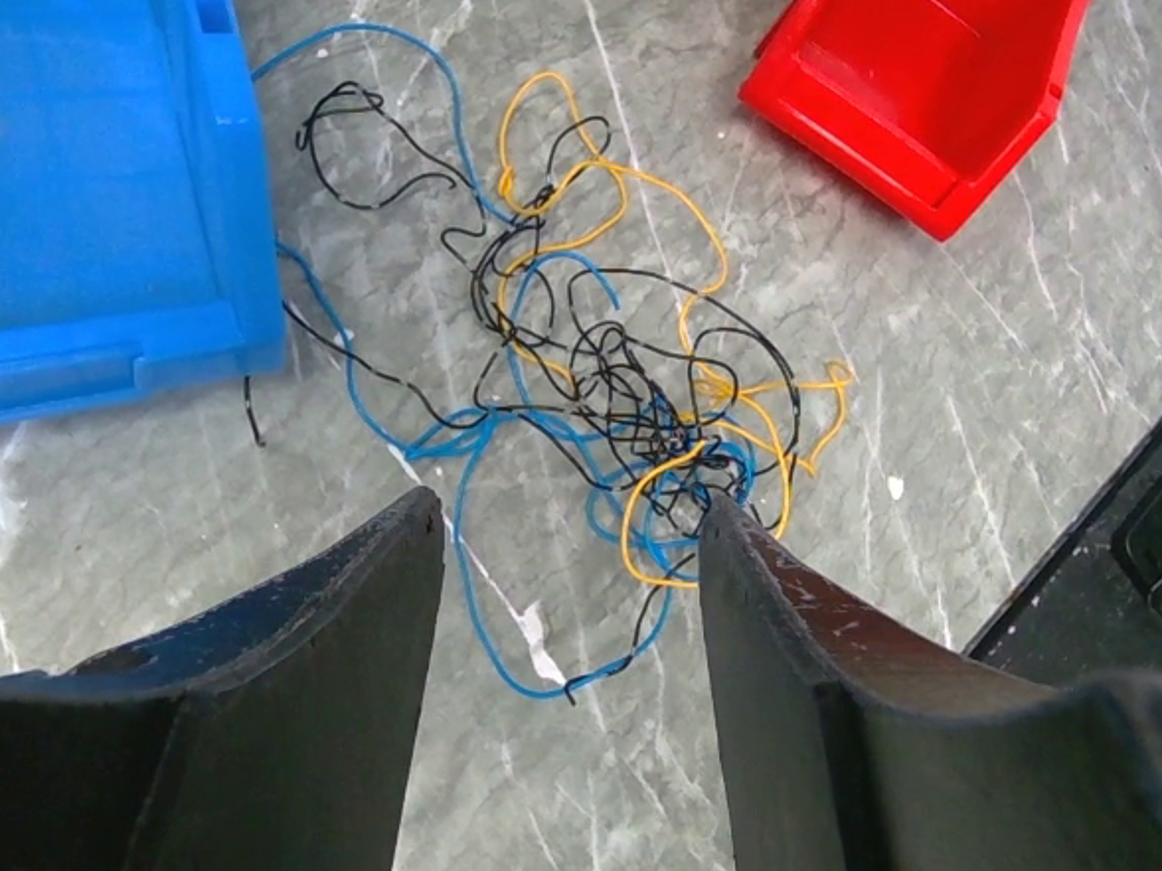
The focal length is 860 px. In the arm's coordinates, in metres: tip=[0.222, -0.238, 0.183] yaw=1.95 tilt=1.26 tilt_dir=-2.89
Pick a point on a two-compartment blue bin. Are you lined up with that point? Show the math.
Two-compartment blue bin: pixel (24, 265)
Where the gripper would land if lowered vertically: (420, 610)
Error right in the image ≈ -0.141 m
Error up in the image ≈ 0.103 m
Image right, in the arm's axes = (cos(yaw), sin(yaw)) = (cos(1.95), sin(1.95)) = (-0.370, 0.929)
Image up, in the arm's axes = (-sin(yaw), cos(yaw)) = (-0.929, -0.370)
Move = error right · image right + error up · image up = -0.141 · (-0.370, 0.929) + 0.103 · (-0.929, -0.370) = (-0.044, -0.169) m
Goal = tip + move = (0.222, -0.238) + (-0.044, -0.169) = (0.178, -0.407) m
Distance to move = √((-0.044)² + (-0.169)²) = 0.175 m
Lined up (within 0.02 m)? 0.175 ≥ 0.02, so no
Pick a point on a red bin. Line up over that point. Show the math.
Red bin: pixel (913, 52)
Where the gripper would land if lowered vertically: (420, 610)
Error right in the image ≈ 0.238 m
Error up in the image ≈ 0.307 m
Image right, in the arm's axes = (cos(yaw), sin(yaw)) = (cos(1.95), sin(1.95)) = (-0.370, 0.929)
Image up, in the arm's axes = (-sin(yaw), cos(yaw)) = (-0.929, -0.370)
Move = error right · image right + error up · image up = 0.238 · (-0.370, 0.929) + 0.307 · (-0.929, -0.370) = (-0.373, 0.108) m
Goal = tip + move = (0.222, -0.238) + (-0.373, 0.108) = (-0.151, -0.130) m
Distance to move = √((-0.373)² + 0.108²) = 0.388 m
Lined up already (within 0.02 m)? 0.388 ≥ 0.02, so no
